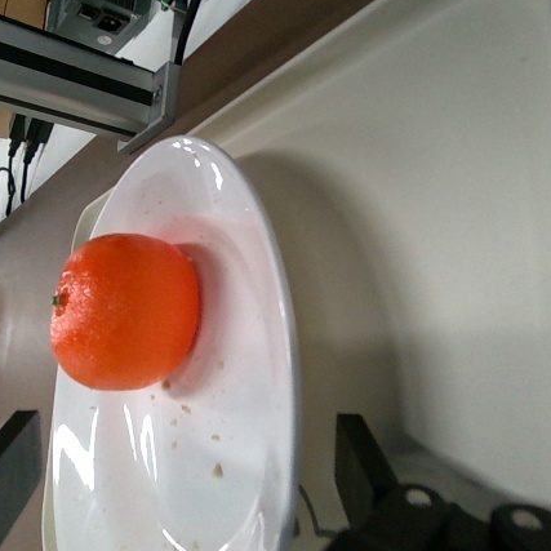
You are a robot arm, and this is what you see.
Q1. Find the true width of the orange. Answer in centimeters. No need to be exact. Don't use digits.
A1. Six centimetres.

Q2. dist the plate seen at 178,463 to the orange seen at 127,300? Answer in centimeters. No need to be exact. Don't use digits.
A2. Eight centimetres.

